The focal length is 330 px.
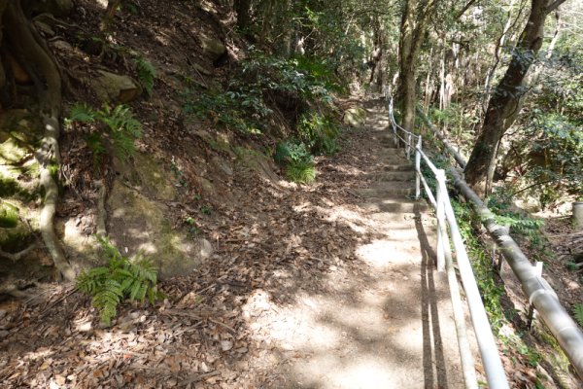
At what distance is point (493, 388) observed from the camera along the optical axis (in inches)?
59.2

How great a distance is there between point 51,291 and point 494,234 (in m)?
5.77

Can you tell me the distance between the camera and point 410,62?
938cm

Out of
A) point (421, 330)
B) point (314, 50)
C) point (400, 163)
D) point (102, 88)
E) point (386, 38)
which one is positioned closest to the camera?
point (421, 330)

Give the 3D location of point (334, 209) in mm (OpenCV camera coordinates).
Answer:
(797, 278, 6051)

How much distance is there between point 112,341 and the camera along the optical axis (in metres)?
2.83

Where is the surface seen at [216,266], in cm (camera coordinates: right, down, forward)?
(-91, 88, 397)

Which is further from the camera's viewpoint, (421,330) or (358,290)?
(358,290)

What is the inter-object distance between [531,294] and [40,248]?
5094mm

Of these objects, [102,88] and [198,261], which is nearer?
[198,261]

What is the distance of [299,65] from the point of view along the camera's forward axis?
34.8 feet

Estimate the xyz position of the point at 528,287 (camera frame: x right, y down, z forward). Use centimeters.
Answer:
(264, 104, 367)

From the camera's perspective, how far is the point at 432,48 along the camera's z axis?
16.3 metres

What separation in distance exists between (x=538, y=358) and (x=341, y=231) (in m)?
2.76

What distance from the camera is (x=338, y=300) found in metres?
3.77

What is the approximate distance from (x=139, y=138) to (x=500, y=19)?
15.4 m

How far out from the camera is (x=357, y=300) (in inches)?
149

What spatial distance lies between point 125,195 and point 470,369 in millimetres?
3944

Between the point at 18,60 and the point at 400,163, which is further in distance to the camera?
the point at 400,163

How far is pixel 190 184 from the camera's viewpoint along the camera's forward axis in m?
4.88

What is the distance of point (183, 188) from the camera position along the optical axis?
4.76 metres

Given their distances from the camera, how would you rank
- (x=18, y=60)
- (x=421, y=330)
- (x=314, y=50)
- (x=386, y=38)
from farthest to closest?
(x=386, y=38) → (x=314, y=50) → (x=18, y=60) → (x=421, y=330)

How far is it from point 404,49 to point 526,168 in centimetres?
766
